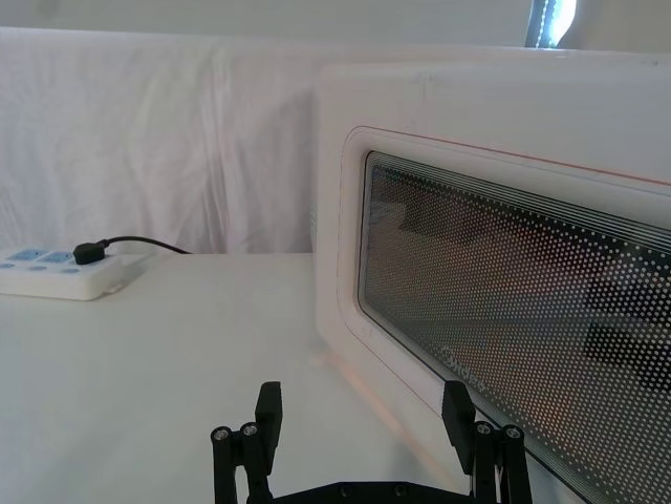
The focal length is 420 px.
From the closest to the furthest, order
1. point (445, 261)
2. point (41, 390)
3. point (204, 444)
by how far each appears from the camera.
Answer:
point (445, 261)
point (204, 444)
point (41, 390)

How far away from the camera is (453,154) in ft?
0.73

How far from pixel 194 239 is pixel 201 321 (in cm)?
27.4

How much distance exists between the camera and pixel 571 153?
0.542 ft

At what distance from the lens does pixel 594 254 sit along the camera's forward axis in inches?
6.63

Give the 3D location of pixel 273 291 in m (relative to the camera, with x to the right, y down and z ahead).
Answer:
(-0.081, 0.048, 0.509)

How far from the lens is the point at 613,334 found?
0.546 ft

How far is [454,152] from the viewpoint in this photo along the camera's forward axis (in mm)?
220

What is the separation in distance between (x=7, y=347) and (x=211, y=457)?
25.2cm

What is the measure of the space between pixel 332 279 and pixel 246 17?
2.217ft

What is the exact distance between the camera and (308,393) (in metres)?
0.34

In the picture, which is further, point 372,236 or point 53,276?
point 53,276

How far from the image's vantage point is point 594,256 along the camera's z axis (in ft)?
0.55

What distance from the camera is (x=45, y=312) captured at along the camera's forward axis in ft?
1.46

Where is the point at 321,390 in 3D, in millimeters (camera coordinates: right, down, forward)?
(-15, 114, 344)

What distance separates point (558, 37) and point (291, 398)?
91.6 centimetres

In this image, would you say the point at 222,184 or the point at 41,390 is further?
the point at 222,184

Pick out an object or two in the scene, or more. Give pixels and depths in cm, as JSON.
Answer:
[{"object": "white power strip", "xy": [63, 275], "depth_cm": 46.3}]
